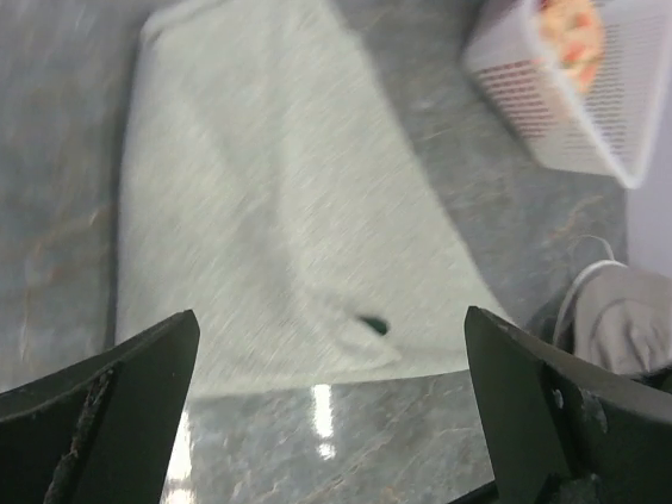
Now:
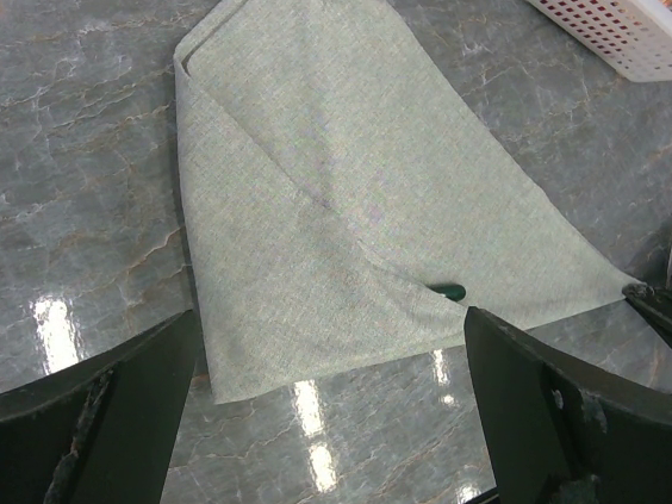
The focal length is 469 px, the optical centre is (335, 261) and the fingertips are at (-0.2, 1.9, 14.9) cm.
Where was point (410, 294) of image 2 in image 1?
[338, 321]
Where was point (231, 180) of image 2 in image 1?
[180, 168]
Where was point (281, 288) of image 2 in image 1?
[212, 292]
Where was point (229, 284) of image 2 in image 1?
[157, 277]
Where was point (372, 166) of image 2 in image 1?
[319, 188]
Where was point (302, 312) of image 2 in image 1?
[229, 321]
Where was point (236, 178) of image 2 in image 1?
[185, 167]
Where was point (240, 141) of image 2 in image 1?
[196, 129]
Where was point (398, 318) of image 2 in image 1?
[325, 343]
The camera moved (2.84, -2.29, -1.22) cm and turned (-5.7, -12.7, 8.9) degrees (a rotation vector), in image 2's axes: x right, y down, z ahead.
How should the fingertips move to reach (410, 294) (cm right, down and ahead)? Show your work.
Match in image 1: (338, 321)
Lens distortion: small
With the camera's turn undone = (338, 321) rotated by (5.7, 12.7, -8.9) degrees = (449, 266)
Parallax in x = 449 - 410 = 39 px
Pixels from centre = 449 - 335 = 114 px
Depth = (focal length * move right - pixels from centre * move ahead) / parallax = (469 * 2.84 - 114 * (-1.22)) / 39 = (1331.96 - (-139.08)) / 39 = 1471.04 / 39 = 37.7 cm
Right of the camera = (x - centre x) * depth / focal length = (410 - 335) * 37.7 / 469 = 6.0 cm
Down from the camera = (y - centre y) * depth / focal length = (294 - 261) * 37.7 / 469 = 2.7 cm
From the fingertips = (right, down, depth) - fingertips = (6.0, 2.7, 37.7) - (-0.2, 1.9, 14.9) = (6.2, 0.8, 22.8) cm
Between the fingers? no
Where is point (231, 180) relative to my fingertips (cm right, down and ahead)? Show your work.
Match in image 1: (180, 168)
Lens distortion: small
With the camera's turn undone = (180, 168) rotated by (5.7, 12.7, -8.9) degrees = (271, 141)
Parallax in x = 271 - 231 = 40 px
Pixels from centre = 271 - 335 = -64 px
Depth = (focal length * move right - pixels from centre * move ahead) / parallax = (469 * 2.84 - (-64) * (-1.22)) / 40 = (1331.96 - 78.08) / 40 = 1253.88 / 40 = 31.3 cm
Right of the camera = (x - centre x) * depth / focal length = (231 - 335) * 31.3 / 469 = -6.9 cm
Down from the camera = (y - centre y) * depth / focal length = (180 - 261) * 31.3 / 469 = -5.4 cm
From the fingertips = (right, down, depth) - fingertips = (-6.9, -5.4, 31.3) - (-0.2, 1.9, 14.9) = (-6.7, -7.3, 16.4) cm
Between the fingers? no
